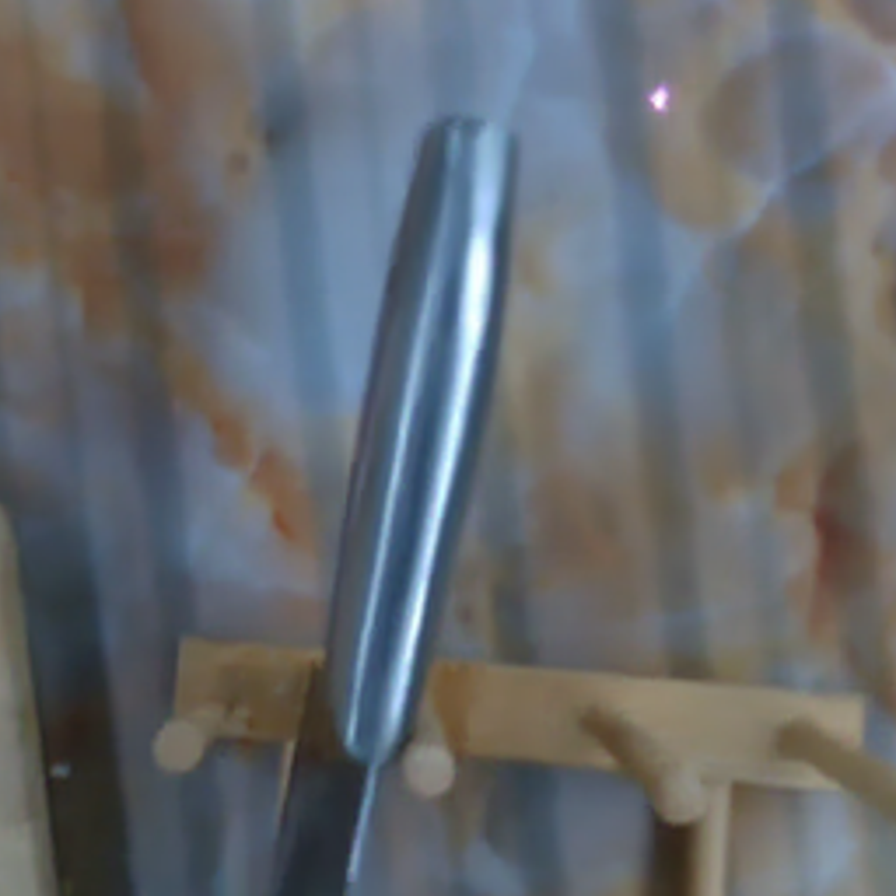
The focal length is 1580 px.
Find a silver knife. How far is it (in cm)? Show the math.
Pixel: (421, 421)
Endpoints: (338, 556), (445, 578)
Size in pixels = sqrt((445 - 338)^2 + (578 - 556)^2) = 109 px
Actual size: about 2.0 cm
Distance = focal length * actual size / size in pixels = 1580 * 2.0 / 109 = 29.0 cm
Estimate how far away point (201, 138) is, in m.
0.382
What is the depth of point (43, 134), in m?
0.384
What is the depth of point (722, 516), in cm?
37.4
